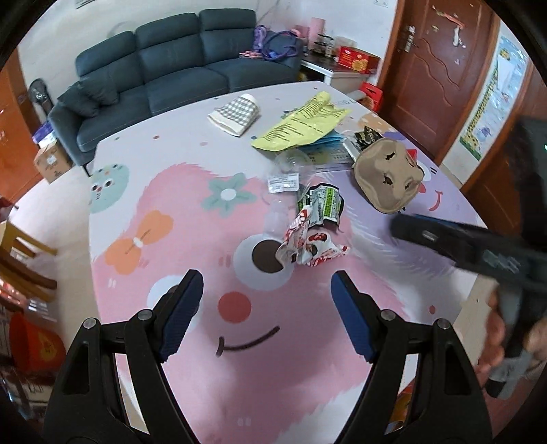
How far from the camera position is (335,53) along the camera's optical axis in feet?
5.375

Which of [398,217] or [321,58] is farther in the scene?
[321,58]

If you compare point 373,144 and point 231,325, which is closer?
point 231,325

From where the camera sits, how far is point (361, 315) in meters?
0.074

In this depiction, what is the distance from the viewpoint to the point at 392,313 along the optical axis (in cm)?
7.0

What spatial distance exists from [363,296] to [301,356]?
0.138 meters

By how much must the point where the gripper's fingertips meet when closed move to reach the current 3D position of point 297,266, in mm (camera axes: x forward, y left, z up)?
(99, -33, -23)

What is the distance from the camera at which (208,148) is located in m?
0.337

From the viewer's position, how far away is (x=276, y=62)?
149.3 cm

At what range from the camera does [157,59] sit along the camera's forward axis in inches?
49.37

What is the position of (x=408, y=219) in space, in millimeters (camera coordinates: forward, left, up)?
(125, -99, -3)

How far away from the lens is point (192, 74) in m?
1.318

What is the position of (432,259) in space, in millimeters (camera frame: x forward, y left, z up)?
(236, -243, -66)

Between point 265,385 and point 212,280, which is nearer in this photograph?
point 265,385

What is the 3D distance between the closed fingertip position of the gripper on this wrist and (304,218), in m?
0.107

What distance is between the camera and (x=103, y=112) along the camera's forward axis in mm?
1003

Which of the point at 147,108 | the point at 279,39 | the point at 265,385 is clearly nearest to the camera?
the point at 265,385

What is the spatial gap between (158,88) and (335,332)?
5.706ft

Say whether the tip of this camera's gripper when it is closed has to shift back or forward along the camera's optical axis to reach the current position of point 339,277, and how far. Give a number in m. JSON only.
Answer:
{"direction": "back", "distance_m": 0.028}

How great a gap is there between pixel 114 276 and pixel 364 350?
27.0 cm

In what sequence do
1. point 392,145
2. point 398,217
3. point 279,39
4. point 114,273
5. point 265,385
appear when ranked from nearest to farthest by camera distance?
1. point 398,217
2. point 265,385
3. point 114,273
4. point 392,145
5. point 279,39

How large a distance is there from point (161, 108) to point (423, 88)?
227.2 centimetres

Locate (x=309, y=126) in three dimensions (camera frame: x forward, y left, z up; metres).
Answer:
(0.281, -0.059, 0.128)

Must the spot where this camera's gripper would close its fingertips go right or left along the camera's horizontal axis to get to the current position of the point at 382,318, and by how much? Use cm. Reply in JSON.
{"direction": "right", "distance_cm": 4.6}

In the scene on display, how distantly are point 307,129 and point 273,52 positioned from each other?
1.700 m

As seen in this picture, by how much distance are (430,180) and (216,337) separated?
17.94 inches

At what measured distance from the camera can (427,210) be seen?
287 millimetres
